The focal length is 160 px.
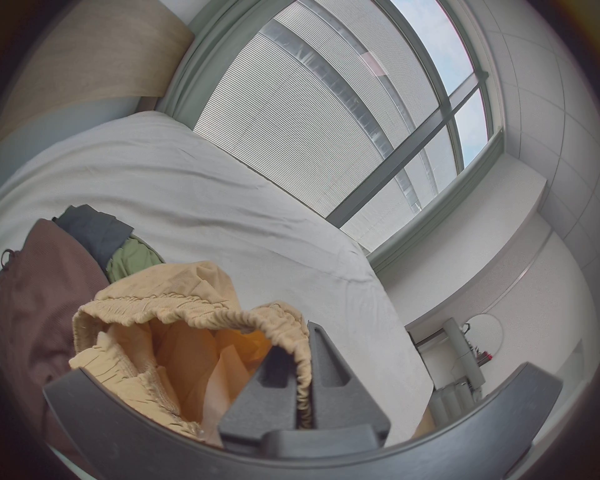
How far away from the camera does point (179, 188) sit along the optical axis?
39.3 centimetres

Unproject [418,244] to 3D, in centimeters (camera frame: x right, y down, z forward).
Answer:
(153.6, 6.2, 180.2)

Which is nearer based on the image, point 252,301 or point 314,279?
point 252,301

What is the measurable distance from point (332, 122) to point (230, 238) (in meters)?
1.10

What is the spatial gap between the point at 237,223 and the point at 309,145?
2.989 ft

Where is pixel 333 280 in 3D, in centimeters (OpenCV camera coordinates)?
(15.2, 17.8, 70.1)

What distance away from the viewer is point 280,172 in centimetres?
116.9

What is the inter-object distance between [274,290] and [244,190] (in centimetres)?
47.4

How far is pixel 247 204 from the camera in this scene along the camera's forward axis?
61.6 cm

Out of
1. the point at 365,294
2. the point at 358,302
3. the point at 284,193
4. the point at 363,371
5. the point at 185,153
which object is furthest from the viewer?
the point at 284,193

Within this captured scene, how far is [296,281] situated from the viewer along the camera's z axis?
20.17 inches

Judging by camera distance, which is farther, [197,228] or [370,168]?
[370,168]

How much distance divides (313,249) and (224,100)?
3.430 feet

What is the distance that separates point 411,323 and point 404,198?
4.915 ft

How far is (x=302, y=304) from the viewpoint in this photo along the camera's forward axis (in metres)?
0.45

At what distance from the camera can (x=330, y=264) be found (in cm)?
79.8

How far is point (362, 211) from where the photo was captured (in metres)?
1.49

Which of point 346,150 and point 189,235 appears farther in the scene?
point 346,150

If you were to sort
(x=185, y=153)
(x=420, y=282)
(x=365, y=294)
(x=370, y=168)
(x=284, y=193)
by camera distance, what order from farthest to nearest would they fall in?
(x=420, y=282) → (x=370, y=168) → (x=284, y=193) → (x=365, y=294) → (x=185, y=153)

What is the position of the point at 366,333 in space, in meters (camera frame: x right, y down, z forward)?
(0.274, 0.383, 0.578)

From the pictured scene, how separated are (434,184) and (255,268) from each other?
205.2cm

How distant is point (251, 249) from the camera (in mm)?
461

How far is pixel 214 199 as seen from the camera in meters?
0.49
